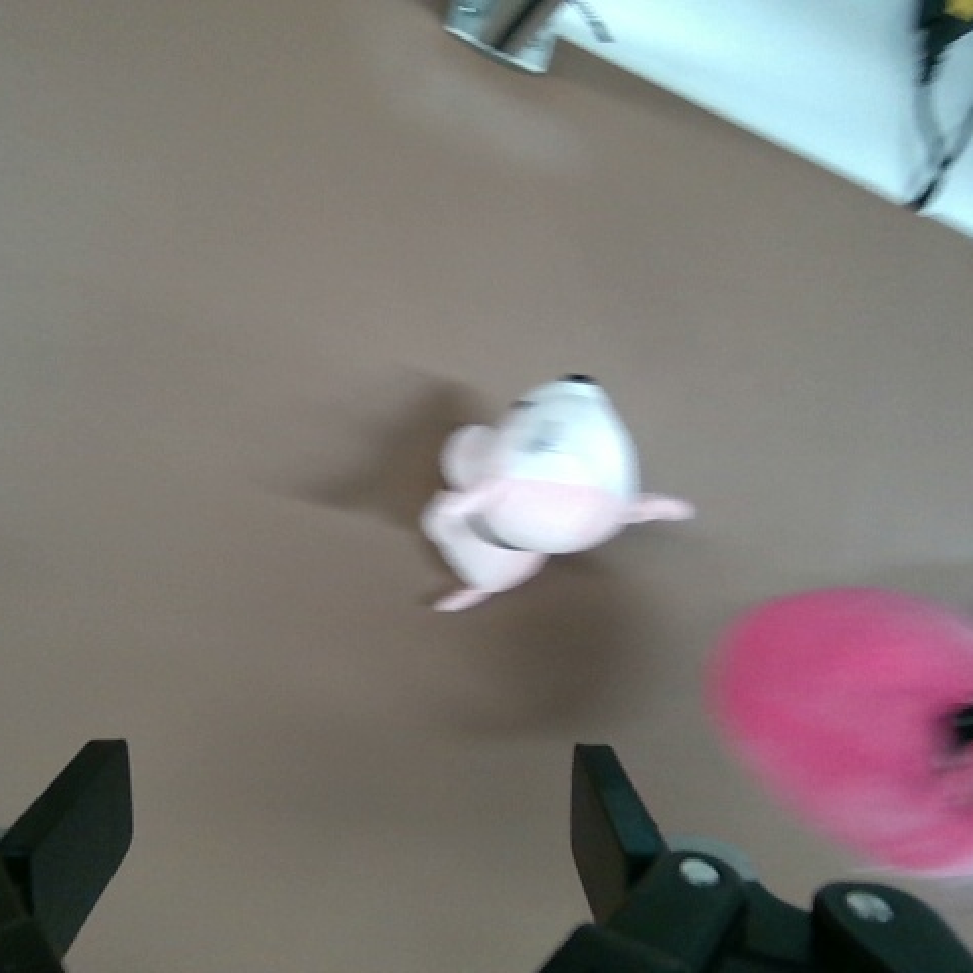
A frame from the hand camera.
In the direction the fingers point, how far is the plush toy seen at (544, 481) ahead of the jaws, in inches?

Roughly 11.9 in ahead of the tips.

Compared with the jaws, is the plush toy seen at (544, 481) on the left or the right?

Right, judging by the image.

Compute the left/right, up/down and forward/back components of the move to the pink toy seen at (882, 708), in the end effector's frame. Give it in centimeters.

Move the gripper 27.0 cm right, 7.5 cm down and 25.0 cm forward.

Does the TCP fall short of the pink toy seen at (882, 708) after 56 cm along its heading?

No.

